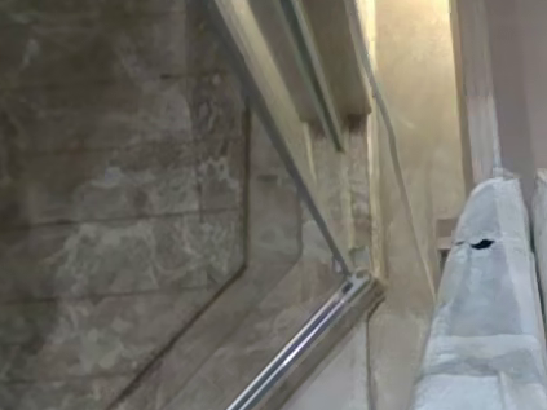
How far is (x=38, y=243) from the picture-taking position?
2.710 feet

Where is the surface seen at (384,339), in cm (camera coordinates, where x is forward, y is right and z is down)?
(76.9, 9.9, 12.3)

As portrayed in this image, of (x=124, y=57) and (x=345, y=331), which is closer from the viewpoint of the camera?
(x=345, y=331)

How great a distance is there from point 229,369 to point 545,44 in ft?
1.266

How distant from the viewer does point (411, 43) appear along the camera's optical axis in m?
0.883

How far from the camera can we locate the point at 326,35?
66.2cm

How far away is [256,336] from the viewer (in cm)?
75.8

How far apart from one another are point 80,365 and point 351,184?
28.7 centimetres

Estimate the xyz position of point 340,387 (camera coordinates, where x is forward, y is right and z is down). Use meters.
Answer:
(0.757, 0.057, 0.164)

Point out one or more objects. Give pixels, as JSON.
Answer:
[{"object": "glass shower door", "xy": [10, 154]}]

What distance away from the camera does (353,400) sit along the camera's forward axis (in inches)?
29.51

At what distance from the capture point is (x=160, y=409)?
0.747 meters

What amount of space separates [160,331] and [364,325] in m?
0.180

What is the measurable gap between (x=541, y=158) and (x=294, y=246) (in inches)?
11.76

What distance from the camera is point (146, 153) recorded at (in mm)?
851

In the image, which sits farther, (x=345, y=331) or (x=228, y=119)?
(x=228, y=119)

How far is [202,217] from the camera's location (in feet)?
2.681
